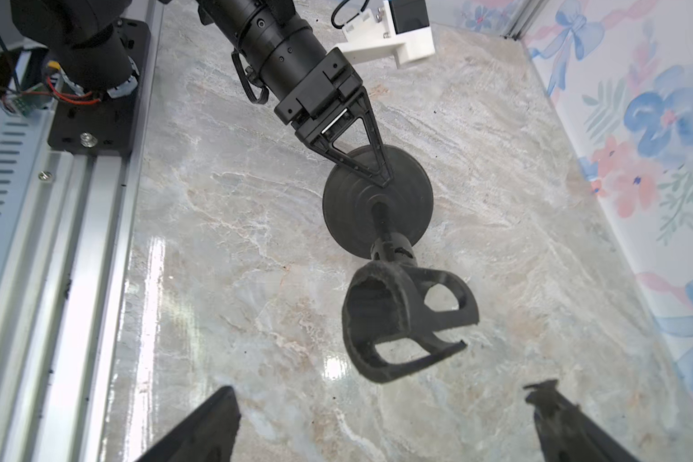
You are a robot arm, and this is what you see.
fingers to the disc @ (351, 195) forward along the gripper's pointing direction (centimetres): 21
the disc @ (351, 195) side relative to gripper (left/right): left
